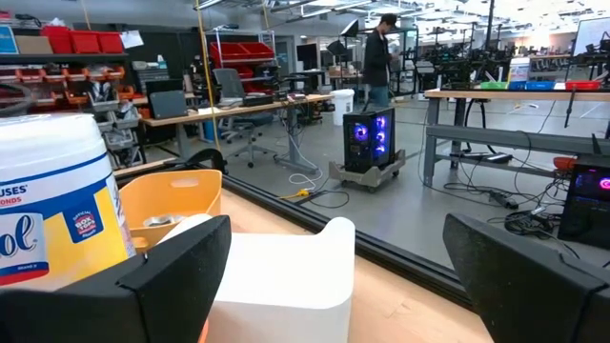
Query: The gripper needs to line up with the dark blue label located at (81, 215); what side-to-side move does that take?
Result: 13.2 cm to the left
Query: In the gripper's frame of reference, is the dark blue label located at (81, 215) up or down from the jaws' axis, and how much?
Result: 2.4 cm down
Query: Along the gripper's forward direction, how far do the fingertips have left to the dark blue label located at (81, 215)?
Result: 5.1 cm
